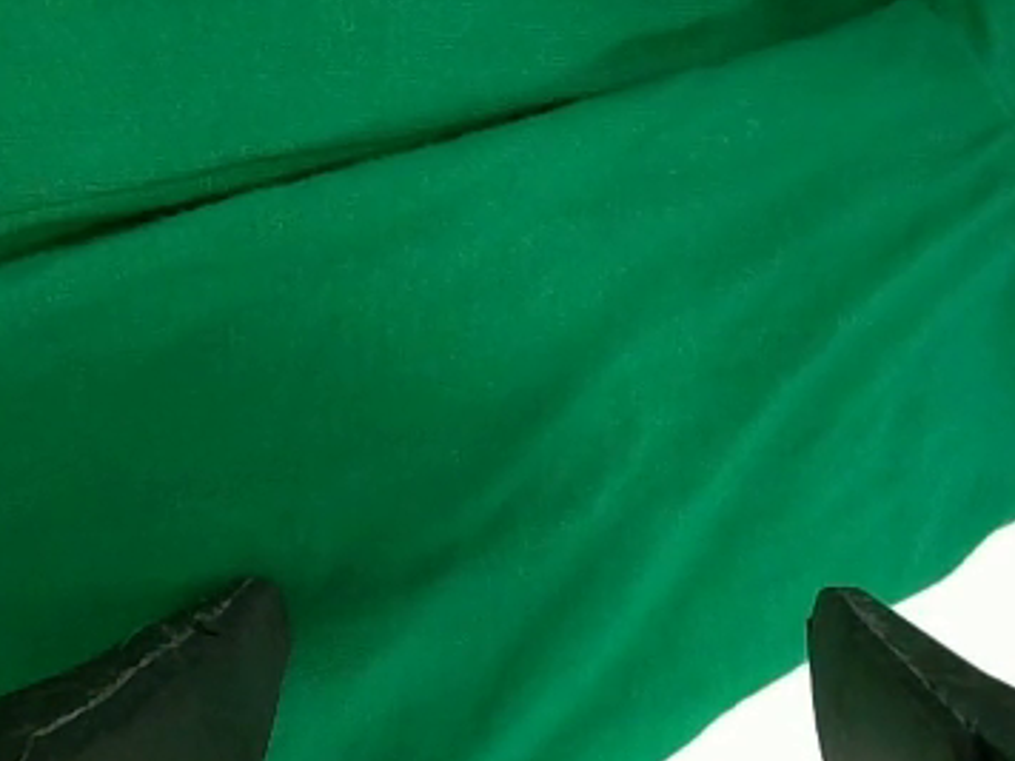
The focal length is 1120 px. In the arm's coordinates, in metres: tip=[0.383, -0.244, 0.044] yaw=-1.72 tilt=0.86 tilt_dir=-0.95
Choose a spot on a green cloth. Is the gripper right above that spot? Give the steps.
Green cloth: pixel (563, 229)
Going straight down, the gripper lands at: (452, 562)
Offset right in the image: about 0.018 m
Offset up in the image: about 0.047 m
Image right, in the arm's axes = (cos(yaw), sin(yaw)) = (cos(-1.72), sin(-1.72)) = (-0.149, -0.989)
Image up, in the arm's axes = (-sin(yaw), cos(yaw)) = (0.989, -0.149)
Move = offset right * image right + offset up * image up = 0.018 * (-0.149, -0.989) + 0.047 * (0.989, -0.149) = (0.044, -0.025) m
Target = tip + move = (0.383, -0.244) + (0.044, -0.025) = (0.427, -0.269) m
Distance to move = sqrt(0.044^2 + (-0.025)^2) = 0.051 m
Lined up (within 0.02 m)? 0.051 >= 0.02, so no
